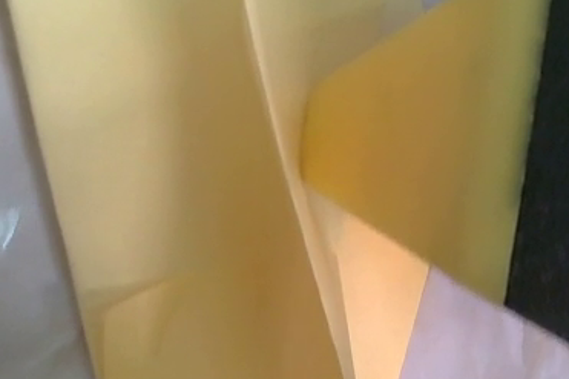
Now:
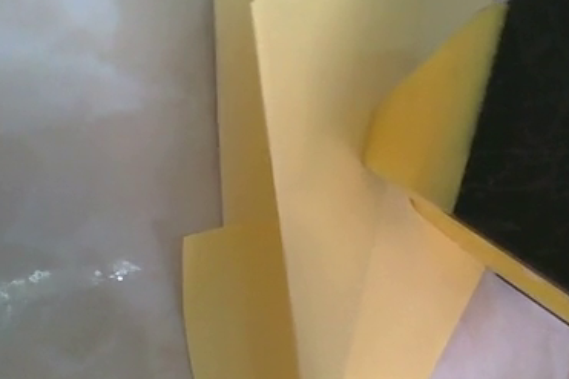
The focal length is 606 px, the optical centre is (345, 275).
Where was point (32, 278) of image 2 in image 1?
out of view
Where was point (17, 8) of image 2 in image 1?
out of view
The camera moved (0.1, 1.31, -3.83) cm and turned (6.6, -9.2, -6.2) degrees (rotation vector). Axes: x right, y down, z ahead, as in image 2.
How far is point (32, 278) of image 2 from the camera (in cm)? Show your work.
In image 1: out of view, so can't triangulate
Estimated depth ≈ 10.2 cm
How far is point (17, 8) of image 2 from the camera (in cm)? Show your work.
In image 1: out of view, so can't triangulate
Estimated depth ≈ 10.1 cm
